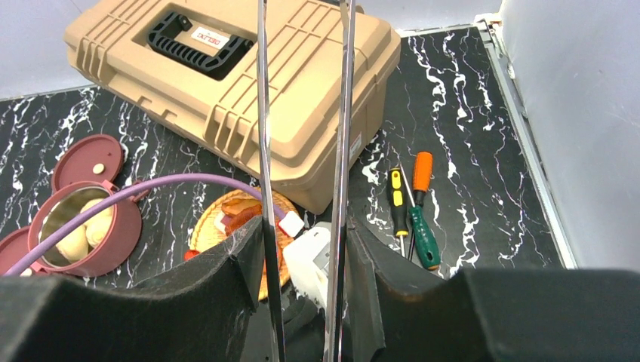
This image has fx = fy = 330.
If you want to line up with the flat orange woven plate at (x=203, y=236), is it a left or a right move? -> left
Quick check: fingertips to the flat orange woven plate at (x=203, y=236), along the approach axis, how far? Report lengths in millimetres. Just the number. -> 187
